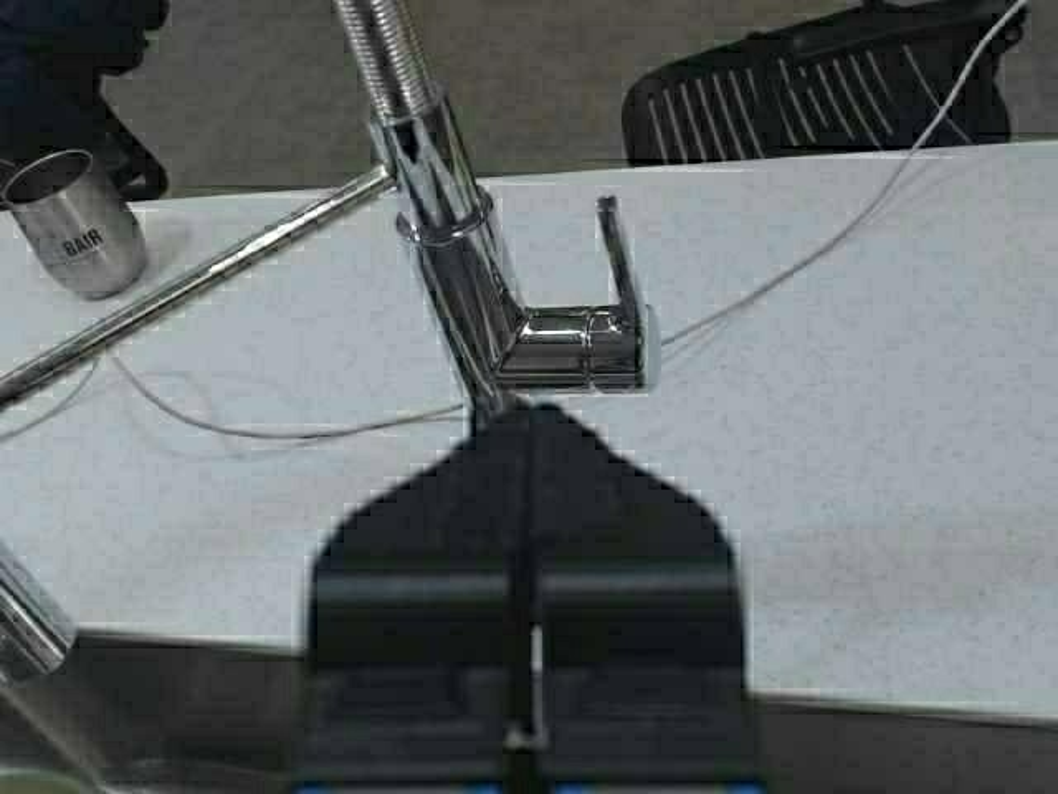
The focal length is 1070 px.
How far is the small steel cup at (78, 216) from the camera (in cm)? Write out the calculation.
Actual size ≈ 7.8 cm
Endpoints: (30, 246), (117, 193)
Size in pixels = √((117 − 30)² + (246 − 193)²) = 102 px
Distance = focal length × actual size / size in pixels = 1070 × 7.8 / 102 = 81.8 cm
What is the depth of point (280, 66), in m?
2.926
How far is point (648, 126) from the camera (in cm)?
141.6
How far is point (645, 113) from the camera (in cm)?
144.3
